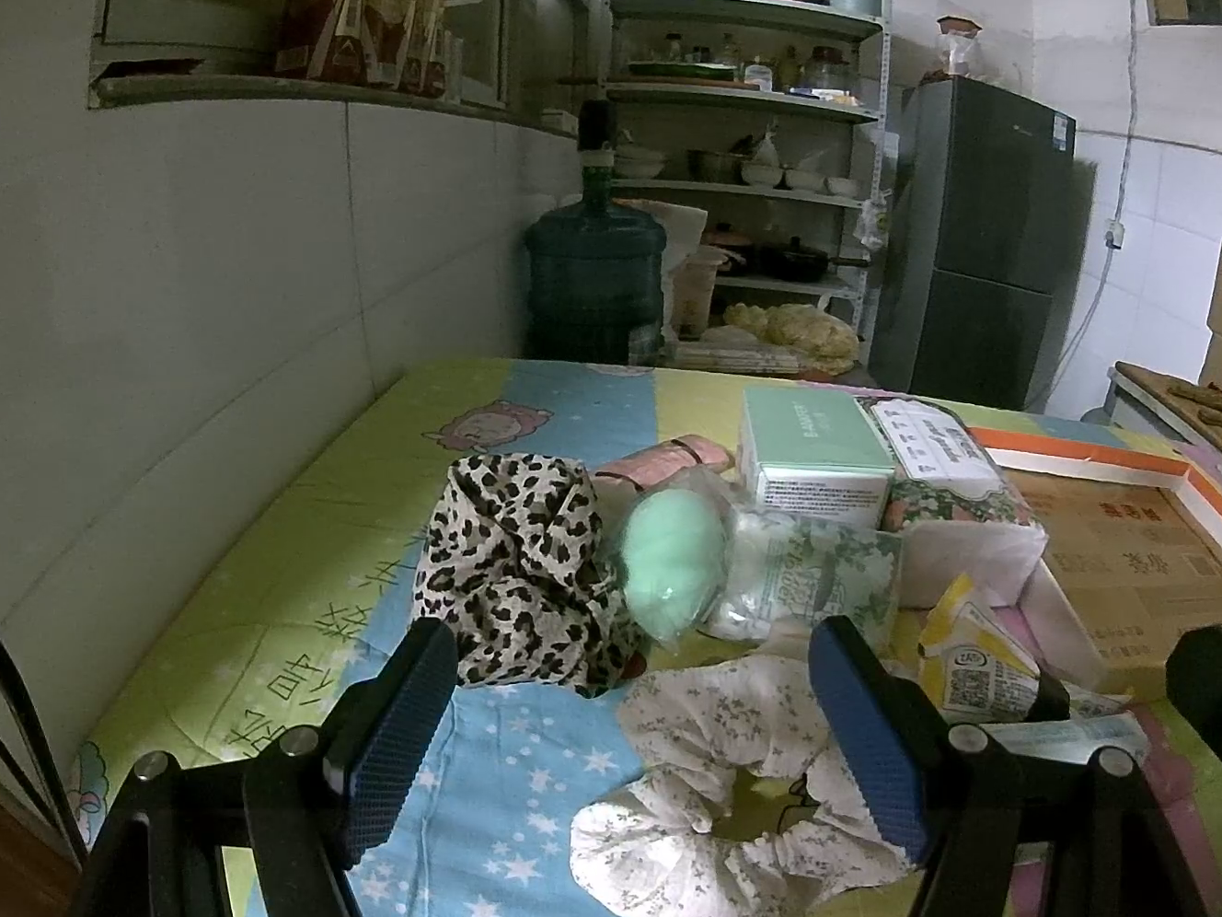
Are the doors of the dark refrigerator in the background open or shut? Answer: They are shut.
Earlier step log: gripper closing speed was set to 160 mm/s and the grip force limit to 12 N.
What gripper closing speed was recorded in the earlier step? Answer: The recorded gripper closing speed was 160 mm/s.
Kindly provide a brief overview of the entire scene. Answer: Two black gripper fingers with blue pads extend over a colourful cloth holding scrunchies, a green item in a clear bag, packets and boxes. Behind them are a large water bottle, a metal shelving unit with kitchenware and a dark refrigerator. A pale tiled wall runs along the left side.
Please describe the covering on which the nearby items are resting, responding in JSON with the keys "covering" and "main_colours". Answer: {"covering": "patterned fabric", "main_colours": ["blue", "yellow-green", "pink"]}
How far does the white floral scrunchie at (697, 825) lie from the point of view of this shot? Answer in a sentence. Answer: Seen from the camera, the white floral scrunchie at (697, 825) lies at a depth of 14.0 cm.
